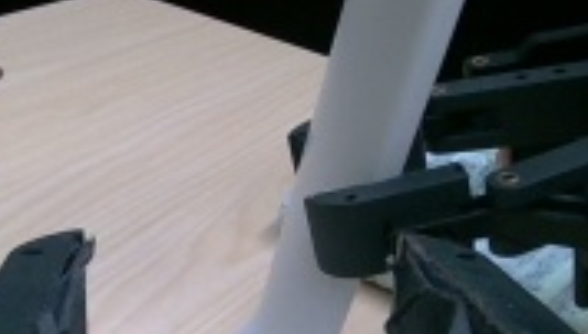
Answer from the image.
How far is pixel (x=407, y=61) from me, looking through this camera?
The depth is 7.4 in.
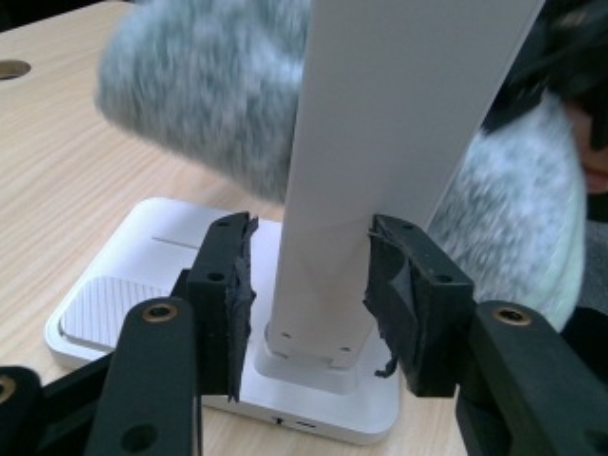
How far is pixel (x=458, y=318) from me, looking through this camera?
The depth is 2.9 in.
